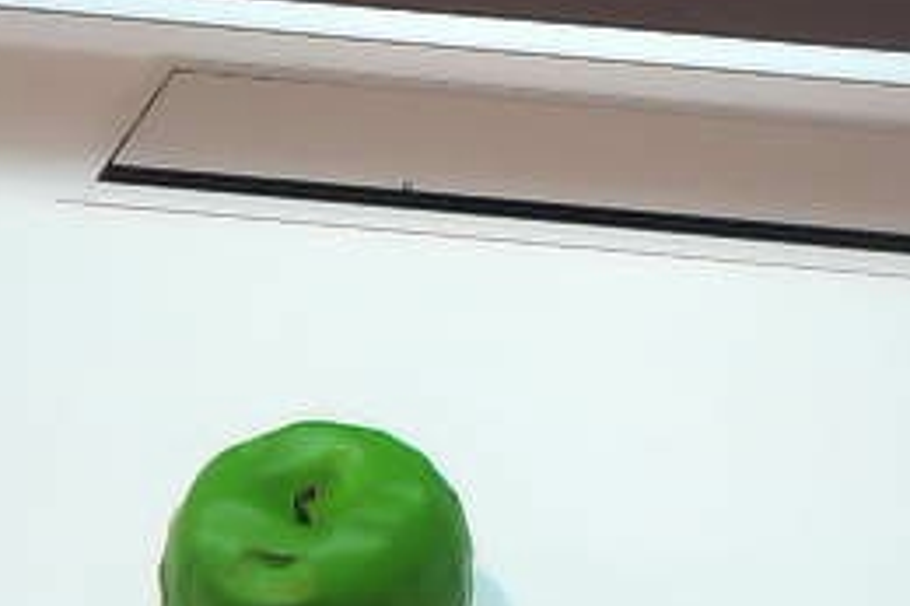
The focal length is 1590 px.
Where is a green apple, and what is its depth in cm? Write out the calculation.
Position in the image: (320, 586)
Endpoints: (159, 588), (474, 588)
Size in the image = 474 - 159 = 315 px
True size ≈ 7.7 cm
Distance = focal length * true size / size in the image = 1590 * 7.7 / 315 = 38.9 cm
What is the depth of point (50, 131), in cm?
66.4
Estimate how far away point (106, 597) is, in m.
0.46
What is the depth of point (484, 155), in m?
0.67
